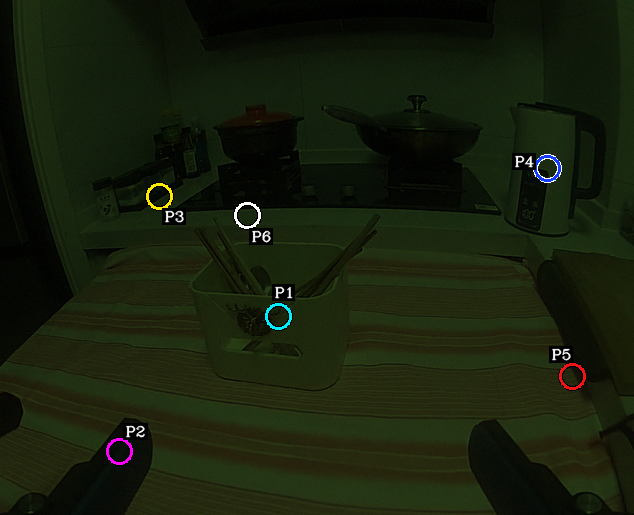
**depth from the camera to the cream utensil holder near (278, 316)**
about 38.1 centimeters

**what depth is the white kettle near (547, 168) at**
about 59.4 centimeters

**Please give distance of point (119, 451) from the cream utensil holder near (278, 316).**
about 29.3 centimeters

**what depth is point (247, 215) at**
about 81.1 centimeters

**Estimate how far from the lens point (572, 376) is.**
about 37.9 centimeters

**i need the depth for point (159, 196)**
about 104.8 centimeters

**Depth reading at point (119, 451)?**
about 8.9 centimeters

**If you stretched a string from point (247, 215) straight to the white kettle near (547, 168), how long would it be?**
about 60.6 centimeters

